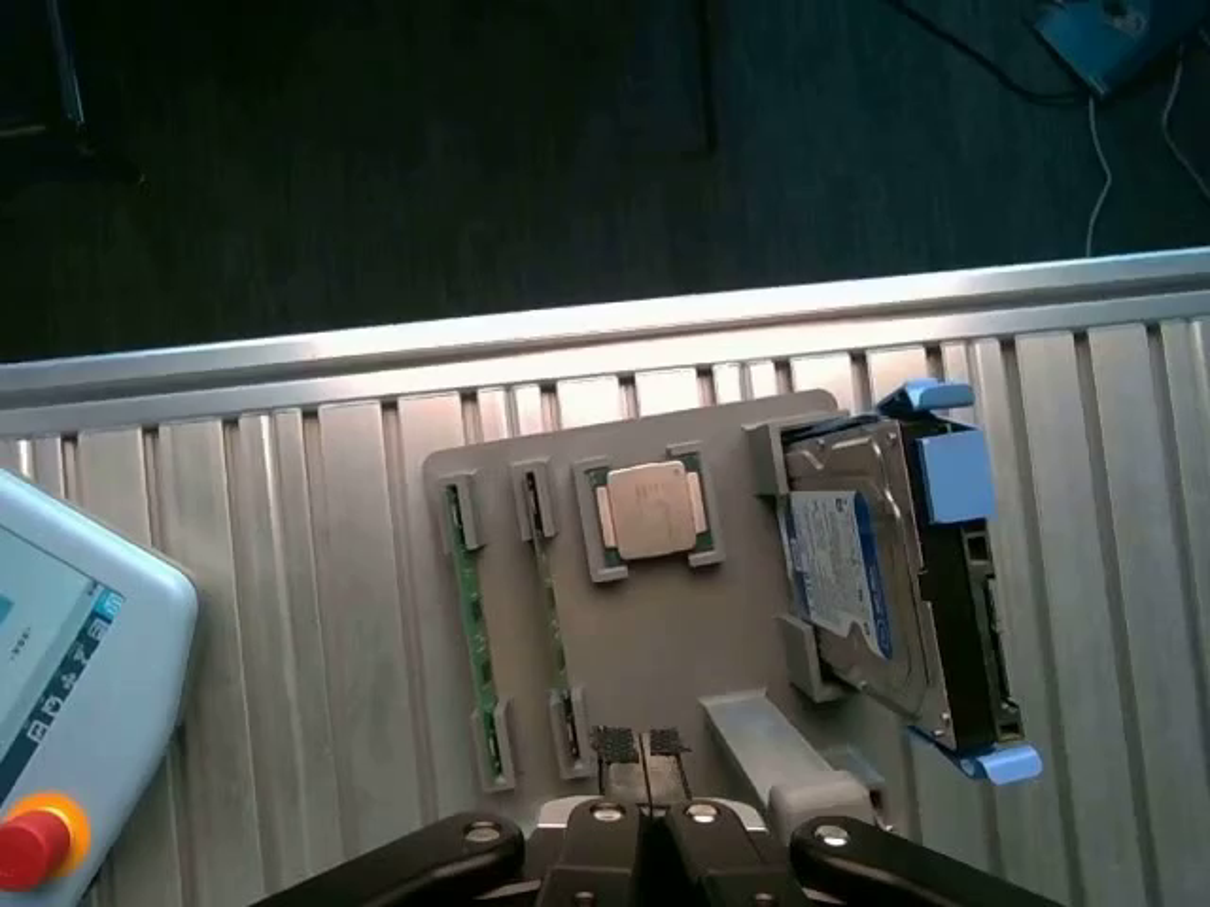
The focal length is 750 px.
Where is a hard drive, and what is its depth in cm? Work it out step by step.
Pixel: (883, 511)
Edge pixels: (875, 414), (913, 727)
Size in the image = √((913 − 875)² + (727 − 414)²) = 315 px
Actual size ≈ 10.4 cm
Depth = focal length × actual size / size in the image = 750 × 10.4 / 315 = 24.8 cm
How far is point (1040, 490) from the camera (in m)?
0.39
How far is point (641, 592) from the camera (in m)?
0.36
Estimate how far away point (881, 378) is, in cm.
38.4
